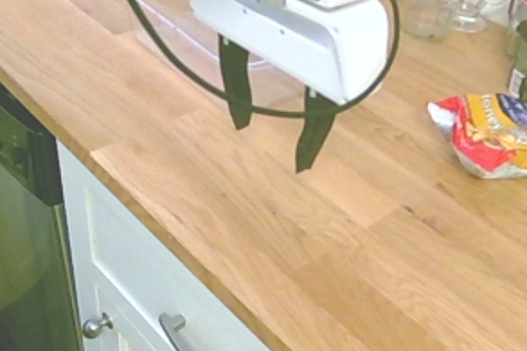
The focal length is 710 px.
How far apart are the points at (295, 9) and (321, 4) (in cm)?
4.5
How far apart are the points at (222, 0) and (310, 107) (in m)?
0.12
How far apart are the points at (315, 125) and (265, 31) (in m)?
0.09
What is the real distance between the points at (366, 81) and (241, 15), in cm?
12.7
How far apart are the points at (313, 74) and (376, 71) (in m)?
0.05
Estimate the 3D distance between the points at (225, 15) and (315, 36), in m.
0.10
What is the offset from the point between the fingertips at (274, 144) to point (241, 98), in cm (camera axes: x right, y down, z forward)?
-3.0, -4.3, 0.0
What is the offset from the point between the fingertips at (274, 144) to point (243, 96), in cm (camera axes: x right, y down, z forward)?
-2.8, -4.5, 0.1
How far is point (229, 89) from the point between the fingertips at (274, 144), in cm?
6.6
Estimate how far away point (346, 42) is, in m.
0.50
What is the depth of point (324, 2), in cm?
48.5
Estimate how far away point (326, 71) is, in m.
0.53
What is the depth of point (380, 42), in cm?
52.0
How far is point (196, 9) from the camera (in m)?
0.63
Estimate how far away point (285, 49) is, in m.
0.56
